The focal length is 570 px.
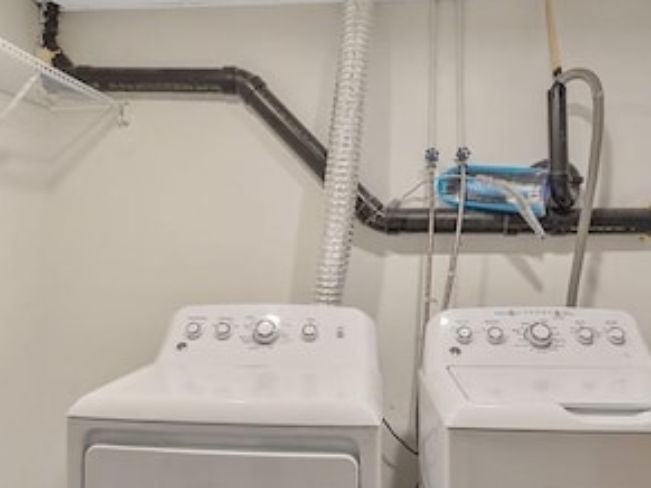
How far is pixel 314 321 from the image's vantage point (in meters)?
1.81

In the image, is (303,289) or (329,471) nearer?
(329,471)

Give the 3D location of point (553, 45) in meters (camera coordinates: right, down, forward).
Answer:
(0.85, -0.73, 2.12)

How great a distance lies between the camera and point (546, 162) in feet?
7.02

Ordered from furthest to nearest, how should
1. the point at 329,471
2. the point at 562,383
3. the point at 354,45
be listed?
the point at 354,45 → the point at 562,383 → the point at 329,471

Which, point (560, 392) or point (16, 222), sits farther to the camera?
point (16, 222)

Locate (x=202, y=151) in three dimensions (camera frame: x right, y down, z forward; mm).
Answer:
(-490, -369, 2313)

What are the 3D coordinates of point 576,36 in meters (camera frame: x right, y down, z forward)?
(0.96, -0.79, 2.20)

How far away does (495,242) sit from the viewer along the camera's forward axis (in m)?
2.19

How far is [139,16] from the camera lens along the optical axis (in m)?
2.38

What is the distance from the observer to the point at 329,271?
1993mm

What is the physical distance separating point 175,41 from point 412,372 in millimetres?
1631

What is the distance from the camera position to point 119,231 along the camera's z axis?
235 cm

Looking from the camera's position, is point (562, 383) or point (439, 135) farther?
point (439, 135)

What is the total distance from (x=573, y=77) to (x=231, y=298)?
149 centimetres

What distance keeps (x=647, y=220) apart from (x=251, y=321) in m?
1.49

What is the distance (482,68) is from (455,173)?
0.47 metres

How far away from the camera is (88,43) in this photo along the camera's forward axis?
240cm

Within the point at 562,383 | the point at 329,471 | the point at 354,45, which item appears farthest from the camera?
the point at 354,45

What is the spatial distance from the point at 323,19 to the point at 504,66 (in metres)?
0.73

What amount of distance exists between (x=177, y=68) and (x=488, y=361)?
162 cm

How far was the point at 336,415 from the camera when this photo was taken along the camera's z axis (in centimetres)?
124

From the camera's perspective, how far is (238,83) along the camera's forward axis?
224cm
